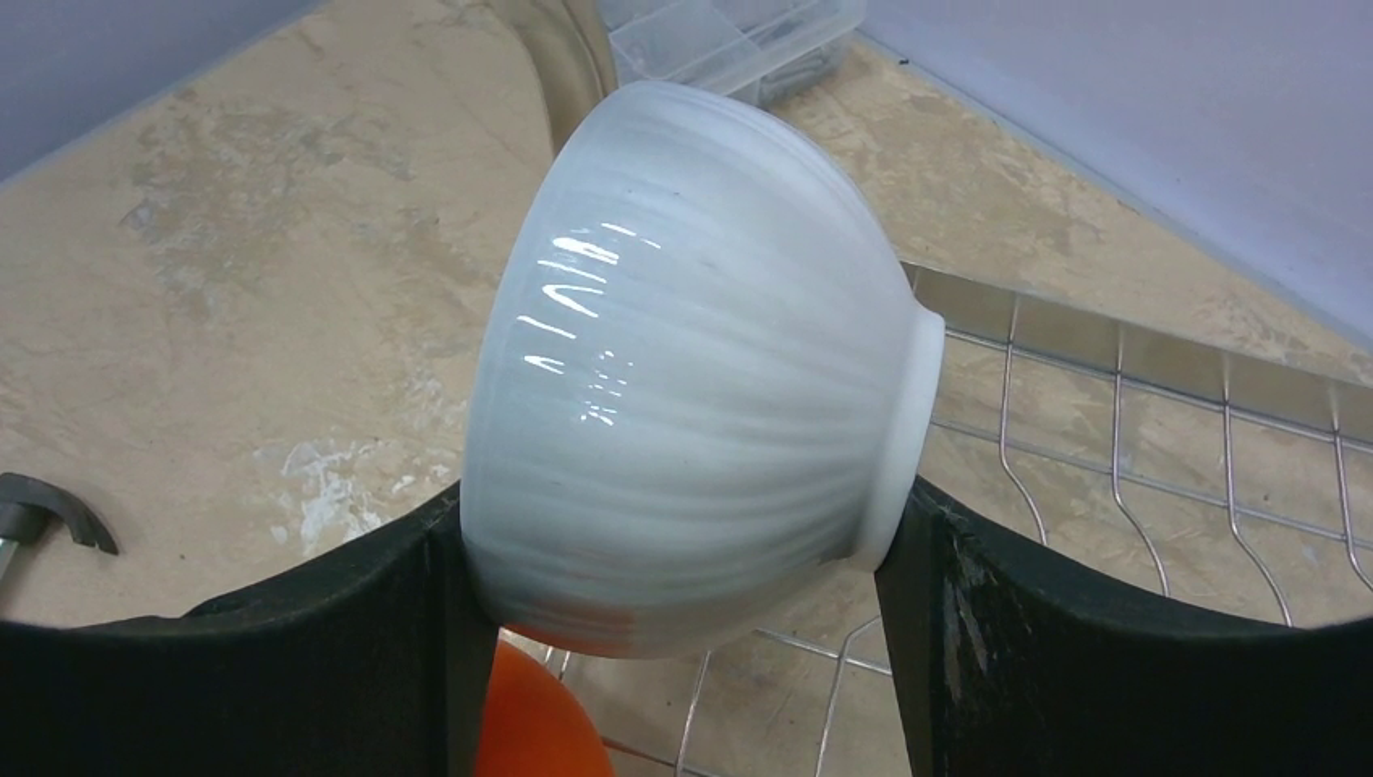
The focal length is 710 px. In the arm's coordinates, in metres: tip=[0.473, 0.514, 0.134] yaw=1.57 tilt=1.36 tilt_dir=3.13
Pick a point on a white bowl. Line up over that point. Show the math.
White bowl: pixel (713, 347)
Going straight down, the gripper lands at: (692, 471)
Gap right in the image ~ 0.000 m
Gap up in the image ~ -0.004 m
Image right, in the arm's axes = (cos(yaw), sin(yaw)) = (cos(1.57), sin(1.57)) = (0.001, 1.000)
Image up, in the arm's axes = (-sin(yaw), cos(yaw)) = (-1.000, 0.001)
Move = gap right * image right + gap up * image up = 0.000 * (0.001, 1.000) + (-0.004) * (-1.000, 0.001) = (0.004, 0.000) m
Goal = tip + move = (0.473, 0.514) + (0.004, 0.000) = (0.477, 0.514) m
Length of the move = sqrt(0.004**2 + 0.000**2) = 0.004 m
Lined up before the move (within 0.02 m)? 0.004 < 0.02, so yes
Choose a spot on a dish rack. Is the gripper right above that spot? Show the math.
Dish rack: pixel (1164, 454)
Going straight down, the gripper lands at: (692, 471)
Gap right in the image ~ 0.200 m
Gap up in the image ~ 0.055 m
Image right, in the arm's axes = (cos(yaw), sin(yaw)) = (cos(1.57), sin(1.57)) = (0.001, 1.000)
Image up, in the arm's axes = (-sin(yaw), cos(yaw)) = (-1.000, 0.001)
Move = gap right * image right + gap up * image up = 0.200 * (0.001, 1.000) + 0.055 * (-1.000, 0.001) = (-0.055, 0.200) m
Goal = tip + move = (0.473, 0.514) + (-0.055, 0.200) = (0.418, 0.714) m
Length of the move = sqrt((-0.055)**2 + 0.200**2) = 0.207 m
Lined up (within 0.02 m)? 0.207 >= 0.02, so no
